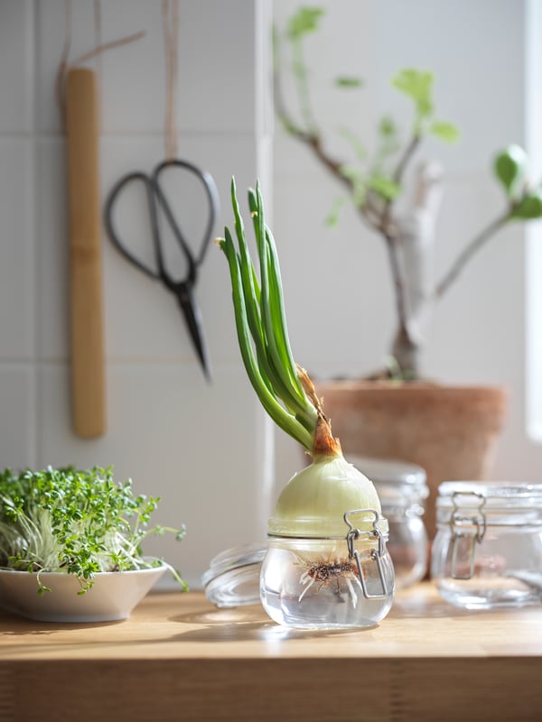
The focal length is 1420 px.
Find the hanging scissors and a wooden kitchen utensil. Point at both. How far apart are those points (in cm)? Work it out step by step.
Hanging scissors: at (177, 233), depth ≈ 110.9 cm
Wooden kitchen utensil: at (85, 254), depth ≈ 110.2 cm
Difference across the image ≈ 7.3 cm
Depth difference = 110.9 − 110.2 = 0.7 cm
Total distance = √(difference across the image² + depth difference²) = √(7.3² + 0.7²) = 7.3 cm
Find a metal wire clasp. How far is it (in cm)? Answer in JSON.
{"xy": [373, 551], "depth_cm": 89.8}
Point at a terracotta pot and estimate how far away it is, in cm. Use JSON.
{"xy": [419, 426], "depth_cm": 121.8}
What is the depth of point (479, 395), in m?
1.222
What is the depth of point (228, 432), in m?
1.115
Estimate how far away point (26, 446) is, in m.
1.108
